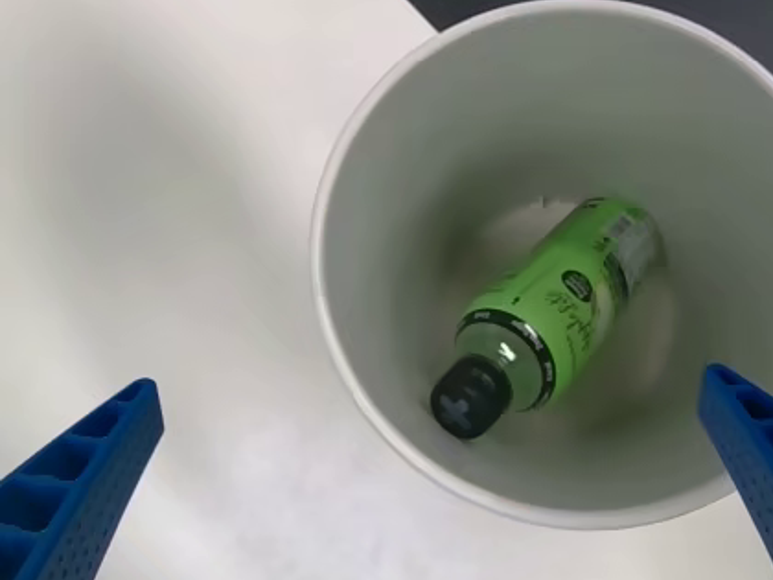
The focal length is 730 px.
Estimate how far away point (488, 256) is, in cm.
50.3
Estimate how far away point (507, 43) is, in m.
0.324
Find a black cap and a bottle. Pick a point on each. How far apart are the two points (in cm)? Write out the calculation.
Black cap: pixel (470, 396), depth ≈ 31.1 cm
Bottle: pixel (525, 339), depth ≈ 33.1 cm
Gap across the image ≈ 3.3 cm
Depth gap = 33.1 - 31.1 = 2.0 cm
Distance = √(gap across the image² + depth gap²) = √(3.3² + 2.0²) = 3.9 cm
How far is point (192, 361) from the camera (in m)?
0.521
